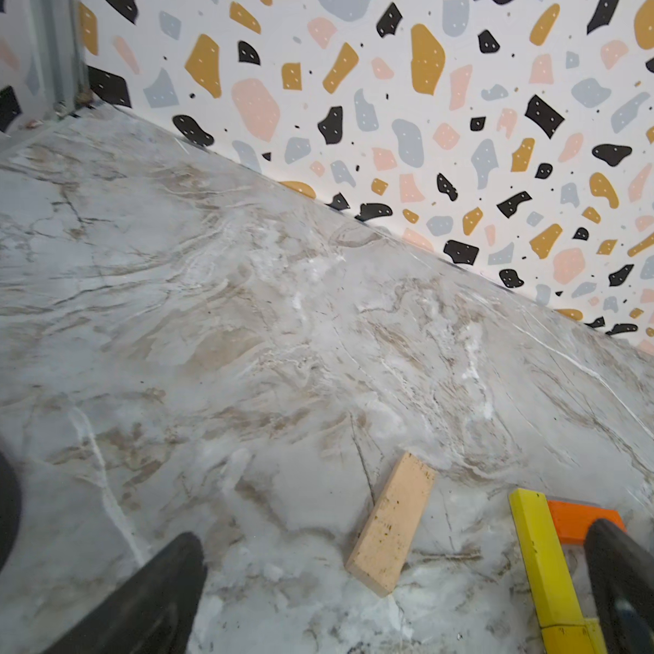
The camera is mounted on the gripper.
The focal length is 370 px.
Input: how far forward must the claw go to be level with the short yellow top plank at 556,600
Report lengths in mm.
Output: 90
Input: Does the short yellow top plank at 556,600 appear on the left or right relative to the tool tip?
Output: right
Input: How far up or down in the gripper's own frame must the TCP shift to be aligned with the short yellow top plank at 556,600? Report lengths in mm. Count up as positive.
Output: -182
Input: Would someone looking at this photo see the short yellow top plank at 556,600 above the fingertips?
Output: no
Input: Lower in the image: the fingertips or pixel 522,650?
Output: pixel 522,650
